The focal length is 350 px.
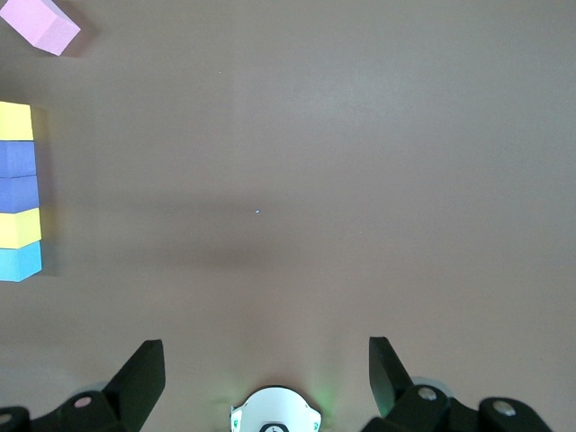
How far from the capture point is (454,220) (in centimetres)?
64.2

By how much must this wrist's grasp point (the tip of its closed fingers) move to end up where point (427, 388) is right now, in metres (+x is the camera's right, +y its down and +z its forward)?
(0.053, -0.007, -0.058)

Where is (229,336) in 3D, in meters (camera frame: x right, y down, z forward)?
(-0.123, 0.238, 0.697)

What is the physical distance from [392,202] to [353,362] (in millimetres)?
338

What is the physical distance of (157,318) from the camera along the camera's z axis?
68.9 centimetres

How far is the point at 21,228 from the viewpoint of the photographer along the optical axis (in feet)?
1.96

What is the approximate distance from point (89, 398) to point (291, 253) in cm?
55.7

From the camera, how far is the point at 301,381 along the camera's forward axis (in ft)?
2.36

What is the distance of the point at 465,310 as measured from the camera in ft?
2.24

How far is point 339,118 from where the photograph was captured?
60.3cm

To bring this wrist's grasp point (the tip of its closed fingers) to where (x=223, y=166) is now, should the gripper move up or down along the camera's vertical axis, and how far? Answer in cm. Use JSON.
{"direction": "up", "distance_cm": 15.0}

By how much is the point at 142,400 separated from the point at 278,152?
52.2 cm

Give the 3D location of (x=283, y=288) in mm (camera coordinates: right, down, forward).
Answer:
(-14, 137, 674)

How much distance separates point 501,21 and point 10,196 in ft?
2.82

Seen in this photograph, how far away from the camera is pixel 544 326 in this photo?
2.265 ft

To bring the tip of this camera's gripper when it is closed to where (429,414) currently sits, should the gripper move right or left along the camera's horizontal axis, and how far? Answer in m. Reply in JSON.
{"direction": "right", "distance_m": 0.049}

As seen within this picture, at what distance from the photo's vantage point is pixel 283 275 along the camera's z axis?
2.191 ft

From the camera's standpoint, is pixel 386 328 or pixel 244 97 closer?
pixel 244 97

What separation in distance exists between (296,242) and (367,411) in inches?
16.04

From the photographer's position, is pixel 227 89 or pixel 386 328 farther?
pixel 386 328

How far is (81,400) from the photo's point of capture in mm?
101

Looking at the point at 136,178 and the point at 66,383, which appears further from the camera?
the point at 66,383

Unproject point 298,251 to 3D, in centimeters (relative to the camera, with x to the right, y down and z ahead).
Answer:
(1.5, 6.4, 65.7)

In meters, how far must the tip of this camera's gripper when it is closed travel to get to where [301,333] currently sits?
0.56

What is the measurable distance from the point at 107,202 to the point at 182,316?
10.25 inches
